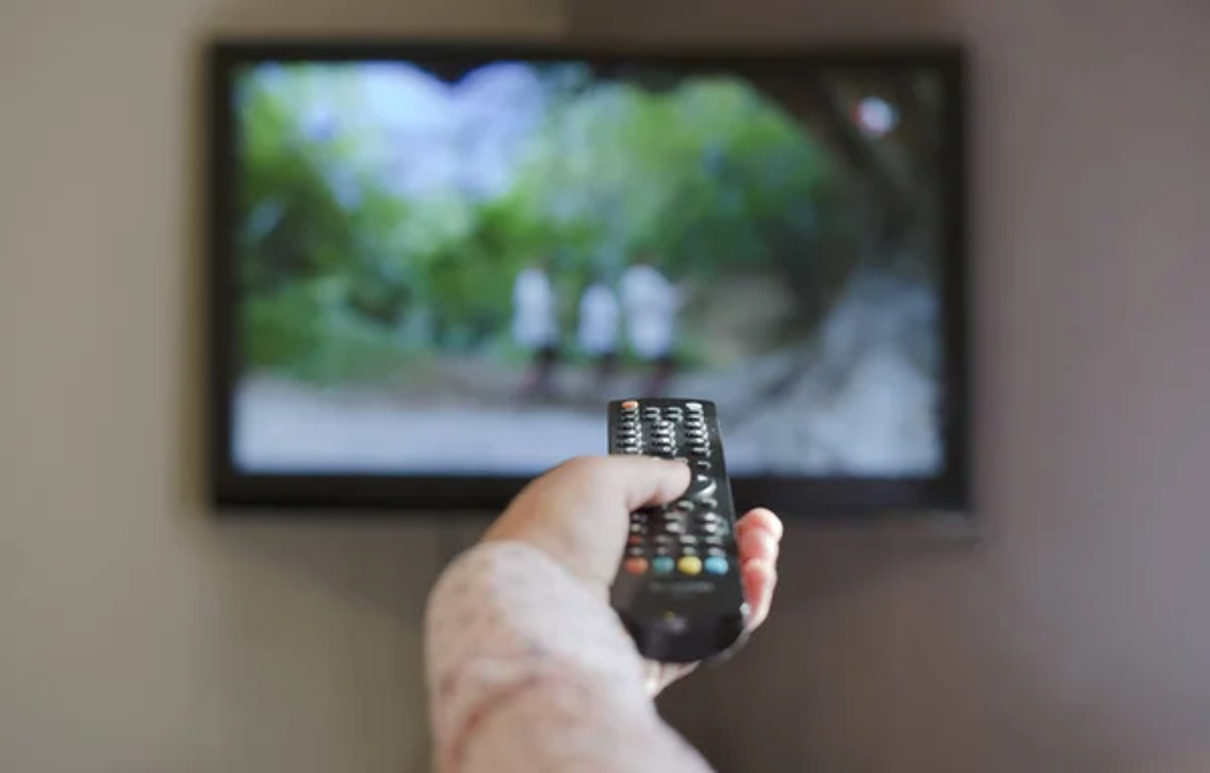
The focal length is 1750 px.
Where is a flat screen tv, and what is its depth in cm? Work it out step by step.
Location: (583, 271)
Opposite edges: (214, 271), (964, 265)
Size in the image = √((964 − 214)² + (271 − 265)²) = 750 px
Physical size ≈ 82.1 cm
Depth = focal length × physical size / size in the image = 1750 × 82.1 / 750 = 191.6 cm
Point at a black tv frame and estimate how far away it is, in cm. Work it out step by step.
Location: (503, 487)
Opposite edges: (212, 299), (962, 293)
Size in the image = √((962 − 212)² + (299 − 293)²) = 750 px
Physical size ≈ 81.9 cm
Depth = focal length × physical size / size in the image = 1750 × 81.9 / 750 = 191.1 cm
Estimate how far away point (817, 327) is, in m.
1.898
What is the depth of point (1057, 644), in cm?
189.2
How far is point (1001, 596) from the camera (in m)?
1.905
